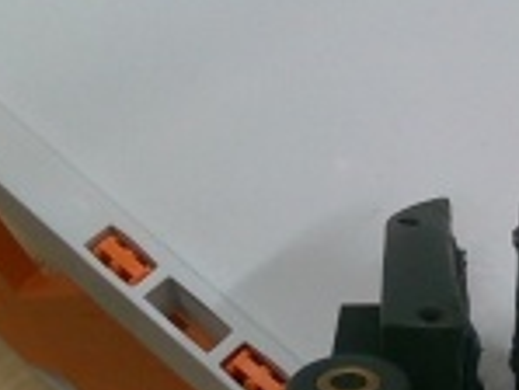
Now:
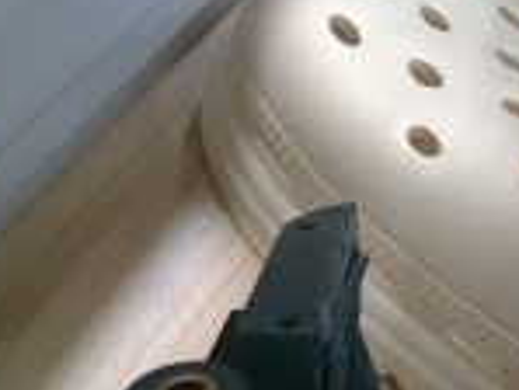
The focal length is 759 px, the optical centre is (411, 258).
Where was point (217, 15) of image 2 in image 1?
out of view
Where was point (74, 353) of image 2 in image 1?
out of view
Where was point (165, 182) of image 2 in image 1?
out of view
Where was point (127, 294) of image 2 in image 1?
out of view
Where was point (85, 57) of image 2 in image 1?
out of view
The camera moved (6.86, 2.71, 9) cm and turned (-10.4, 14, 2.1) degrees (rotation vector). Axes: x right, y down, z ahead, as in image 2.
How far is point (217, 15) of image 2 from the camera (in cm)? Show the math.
Same point in image 1: out of view, so can't triangulate
Depth: about 24.0 cm
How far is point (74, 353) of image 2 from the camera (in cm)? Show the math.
Same point in image 1: out of view, so can't triangulate
Depth: about 19.1 cm
